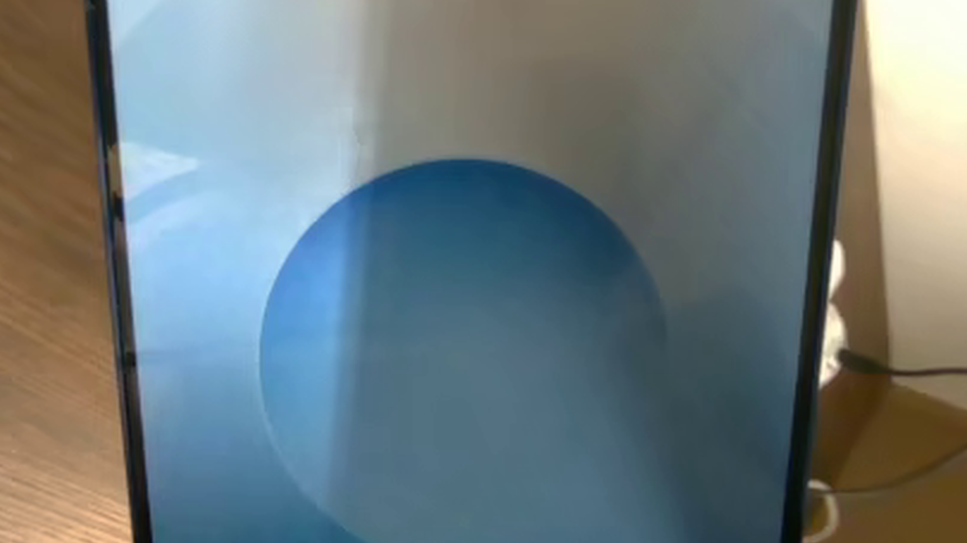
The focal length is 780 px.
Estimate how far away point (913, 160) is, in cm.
60.5
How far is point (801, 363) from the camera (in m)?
0.08
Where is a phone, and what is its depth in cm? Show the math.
Pixel: (472, 127)
Edge pixels: (117, 345), (818, 345)
Apparent size = 818 - 117 = 701 px
Real size ≈ 7.3 cm
Depth = focal length × real size / apparent size = 780 × 7.3 / 701 = 8.1 cm
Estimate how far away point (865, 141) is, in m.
0.59
